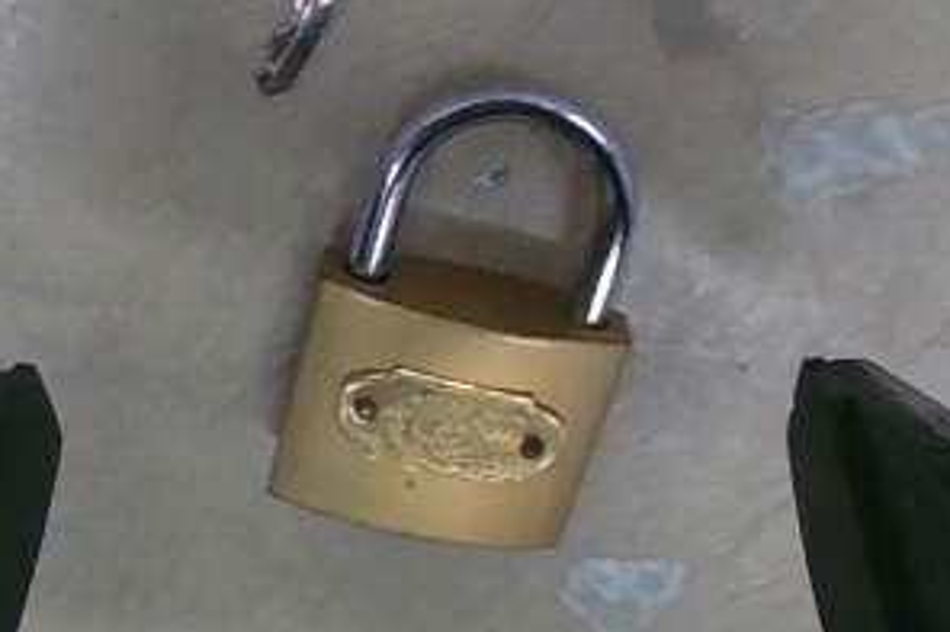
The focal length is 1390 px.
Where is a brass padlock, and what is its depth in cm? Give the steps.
Position in the image: (463, 357)
Opposite edges: (417, 534), (531, 90)
Size in pixels = sqrt((531 - 417)^2 + (534 - 90)^2) = 458 px
True size ≈ 5.5 cm
Depth = focal length * true size / size in pixels = 1390 * 5.5 / 458 = 16.7 cm
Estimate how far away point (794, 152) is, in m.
0.161
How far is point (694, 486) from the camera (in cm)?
18.0
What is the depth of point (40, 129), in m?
0.155
